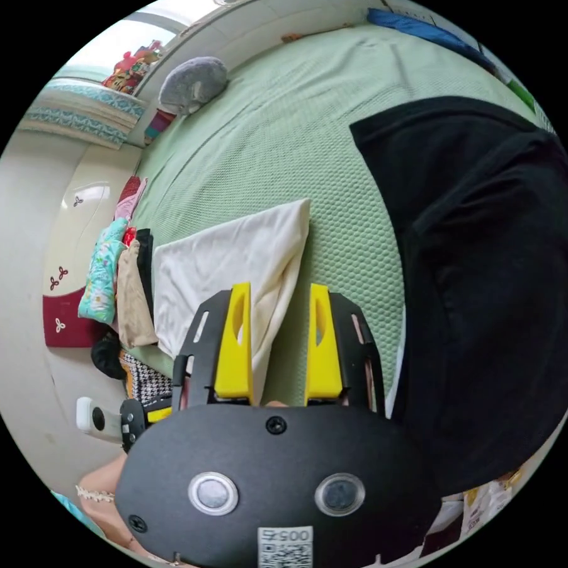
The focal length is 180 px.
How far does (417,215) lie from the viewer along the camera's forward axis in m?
0.08

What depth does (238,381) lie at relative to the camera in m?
0.06

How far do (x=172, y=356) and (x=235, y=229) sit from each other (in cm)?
35.8

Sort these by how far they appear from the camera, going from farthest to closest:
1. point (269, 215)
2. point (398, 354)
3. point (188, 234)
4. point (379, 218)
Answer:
point (188, 234) > point (269, 215) > point (379, 218) > point (398, 354)

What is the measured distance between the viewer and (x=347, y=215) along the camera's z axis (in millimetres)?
171

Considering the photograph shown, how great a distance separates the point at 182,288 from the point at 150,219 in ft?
1.37

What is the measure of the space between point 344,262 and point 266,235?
0.10 m

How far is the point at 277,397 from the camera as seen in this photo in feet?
0.65

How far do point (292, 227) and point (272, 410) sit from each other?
0.16 metres

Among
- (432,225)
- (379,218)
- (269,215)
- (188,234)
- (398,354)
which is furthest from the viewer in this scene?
(188,234)

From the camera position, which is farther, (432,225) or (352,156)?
(352,156)

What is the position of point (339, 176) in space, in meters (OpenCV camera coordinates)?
(0.063, -0.124, 0.176)

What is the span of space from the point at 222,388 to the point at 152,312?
1.720 ft

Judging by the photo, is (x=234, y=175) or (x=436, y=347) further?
(x=234, y=175)

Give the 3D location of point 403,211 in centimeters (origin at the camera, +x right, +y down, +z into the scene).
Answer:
(7.5, -4.6, 9.0)

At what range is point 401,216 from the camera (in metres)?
0.09

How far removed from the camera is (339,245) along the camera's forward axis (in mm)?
173

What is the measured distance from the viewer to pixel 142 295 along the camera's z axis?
404mm

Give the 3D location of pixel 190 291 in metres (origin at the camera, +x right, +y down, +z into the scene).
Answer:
(-0.188, 0.014, 0.325)

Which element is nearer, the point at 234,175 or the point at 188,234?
the point at 234,175

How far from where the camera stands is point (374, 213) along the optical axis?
0.508ft

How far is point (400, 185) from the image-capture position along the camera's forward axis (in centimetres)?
8.6

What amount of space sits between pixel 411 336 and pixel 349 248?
0.342 feet
